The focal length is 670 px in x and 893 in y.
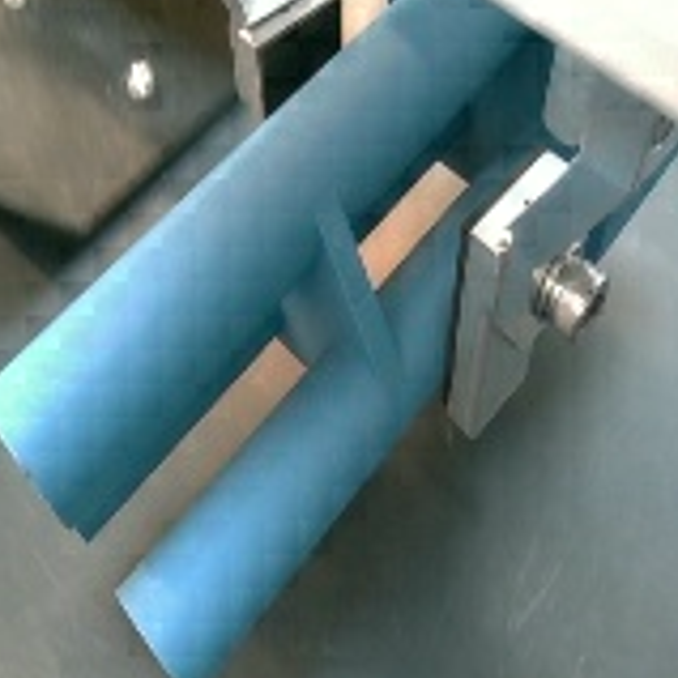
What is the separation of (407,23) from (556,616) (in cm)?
9.8

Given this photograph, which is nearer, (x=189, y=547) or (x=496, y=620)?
(x=189, y=547)

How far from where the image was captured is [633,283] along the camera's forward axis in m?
0.19

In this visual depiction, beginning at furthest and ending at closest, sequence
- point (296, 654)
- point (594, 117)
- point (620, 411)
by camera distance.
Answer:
1. point (620, 411)
2. point (296, 654)
3. point (594, 117)

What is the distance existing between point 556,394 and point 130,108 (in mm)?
158

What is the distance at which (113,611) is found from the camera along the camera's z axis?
0.15 m

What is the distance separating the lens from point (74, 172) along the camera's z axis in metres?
0.22

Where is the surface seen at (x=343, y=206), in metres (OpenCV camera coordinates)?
(0.001, -0.017, 0.115)

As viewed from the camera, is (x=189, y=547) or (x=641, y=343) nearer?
(x=189, y=547)

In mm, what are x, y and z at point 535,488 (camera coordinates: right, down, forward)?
(48, 27, 160)

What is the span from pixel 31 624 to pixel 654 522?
0.15 meters

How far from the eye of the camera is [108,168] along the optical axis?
0.22m

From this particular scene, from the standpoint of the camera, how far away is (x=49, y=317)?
197 millimetres

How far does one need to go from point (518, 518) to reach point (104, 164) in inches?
6.05

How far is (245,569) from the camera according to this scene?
0.11 m

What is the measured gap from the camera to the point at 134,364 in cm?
9.9

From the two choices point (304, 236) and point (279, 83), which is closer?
point (304, 236)

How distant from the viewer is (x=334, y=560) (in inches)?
6.05

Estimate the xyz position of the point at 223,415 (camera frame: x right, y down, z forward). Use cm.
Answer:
(-3.0, 1.5, 17.6)

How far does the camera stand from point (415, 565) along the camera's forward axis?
15.2 cm

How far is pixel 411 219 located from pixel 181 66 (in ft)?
0.32

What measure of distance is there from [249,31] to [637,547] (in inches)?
4.76

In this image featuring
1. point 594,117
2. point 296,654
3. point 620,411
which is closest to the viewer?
point 594,117
